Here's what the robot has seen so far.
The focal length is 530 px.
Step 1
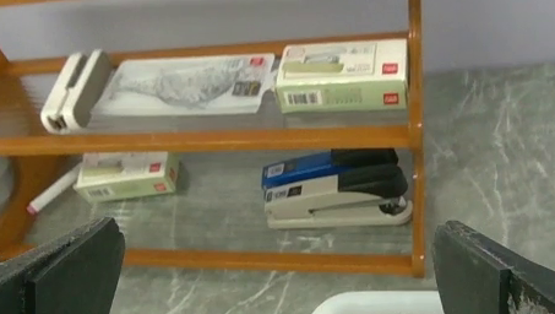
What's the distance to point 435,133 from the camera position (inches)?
about 24.9 inches
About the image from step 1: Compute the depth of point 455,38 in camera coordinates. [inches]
about 26.2 inches
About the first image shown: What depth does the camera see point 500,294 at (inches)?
about 3.9 inches
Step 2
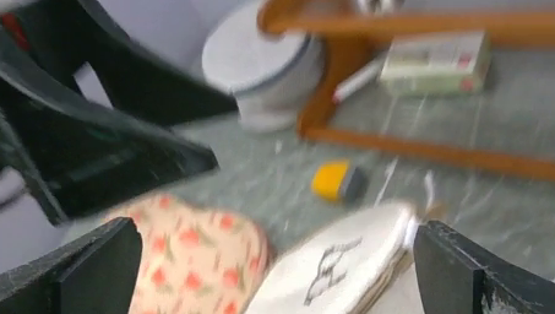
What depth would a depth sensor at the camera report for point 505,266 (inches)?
about 4.0 inches
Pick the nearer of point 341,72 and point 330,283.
point 330,283
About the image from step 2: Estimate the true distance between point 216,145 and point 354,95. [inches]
about 8.7 inches
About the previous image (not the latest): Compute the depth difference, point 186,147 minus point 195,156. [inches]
about -8.3 inches
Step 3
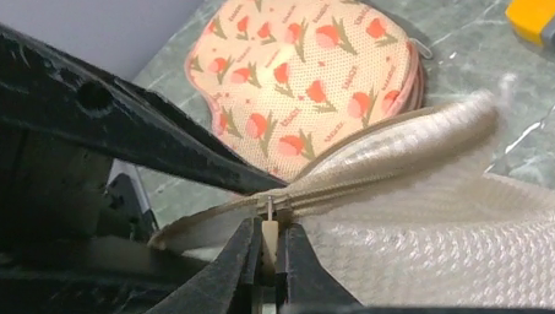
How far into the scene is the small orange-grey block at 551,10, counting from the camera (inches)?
about 14.6 inches
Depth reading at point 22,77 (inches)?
about 4.9 inches
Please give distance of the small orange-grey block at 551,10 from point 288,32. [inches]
about 9.7 inches
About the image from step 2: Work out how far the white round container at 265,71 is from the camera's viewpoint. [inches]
about 25.4 inches
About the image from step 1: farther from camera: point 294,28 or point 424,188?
point 294,28
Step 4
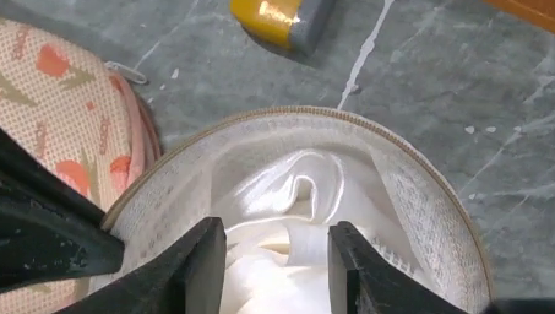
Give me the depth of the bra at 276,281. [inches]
about 8.0 inches
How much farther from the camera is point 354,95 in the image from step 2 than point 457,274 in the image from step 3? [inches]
21.6 inches
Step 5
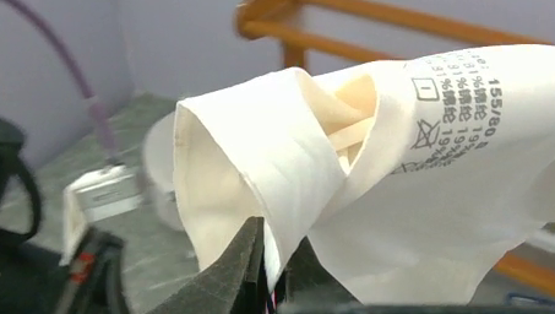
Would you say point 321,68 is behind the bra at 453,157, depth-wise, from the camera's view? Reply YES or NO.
YES
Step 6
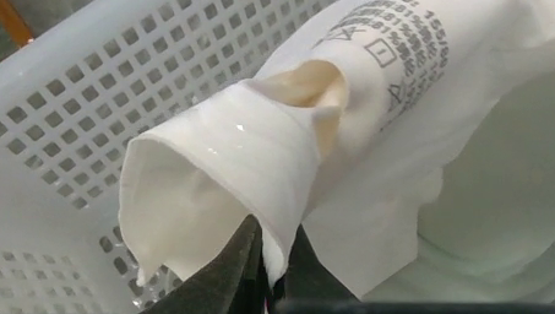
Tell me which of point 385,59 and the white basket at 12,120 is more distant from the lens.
the white basket at 12,120
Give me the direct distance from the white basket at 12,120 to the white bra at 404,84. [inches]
about 7.4 inches
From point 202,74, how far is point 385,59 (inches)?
about 6.8 inches
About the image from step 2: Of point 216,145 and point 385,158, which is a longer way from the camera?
point 216,145
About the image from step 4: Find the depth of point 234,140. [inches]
about 7.2 inches
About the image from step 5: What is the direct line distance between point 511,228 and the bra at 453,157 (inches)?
about 1.9 inches
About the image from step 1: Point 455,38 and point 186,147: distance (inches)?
about 15.1 inches
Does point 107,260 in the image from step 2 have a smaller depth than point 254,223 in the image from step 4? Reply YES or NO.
YES
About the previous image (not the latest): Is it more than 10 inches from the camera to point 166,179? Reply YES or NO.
YES
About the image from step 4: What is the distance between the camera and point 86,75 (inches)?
about 12.0 inches
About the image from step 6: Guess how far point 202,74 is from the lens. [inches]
about 11.6 inches
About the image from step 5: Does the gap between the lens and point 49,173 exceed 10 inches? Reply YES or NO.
YES
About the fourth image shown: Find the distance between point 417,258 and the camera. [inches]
about 6.7 inches
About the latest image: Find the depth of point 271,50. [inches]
about 12.3 inches
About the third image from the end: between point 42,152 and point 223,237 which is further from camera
point 42,152
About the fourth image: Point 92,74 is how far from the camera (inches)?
about 11.9 inches
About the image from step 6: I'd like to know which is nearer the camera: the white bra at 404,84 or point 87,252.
the white bra at 404,84
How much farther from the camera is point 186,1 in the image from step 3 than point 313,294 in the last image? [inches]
26.6 inches
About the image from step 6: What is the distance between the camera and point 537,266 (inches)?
about 10.3 inches
